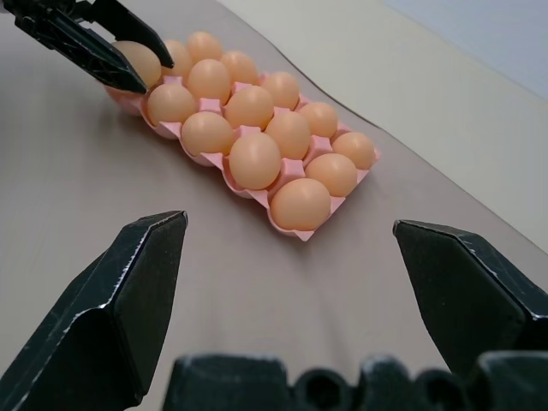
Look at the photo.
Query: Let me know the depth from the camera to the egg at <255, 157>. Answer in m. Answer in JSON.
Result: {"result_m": 0.244}
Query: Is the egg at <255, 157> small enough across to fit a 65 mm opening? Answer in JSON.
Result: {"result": true}
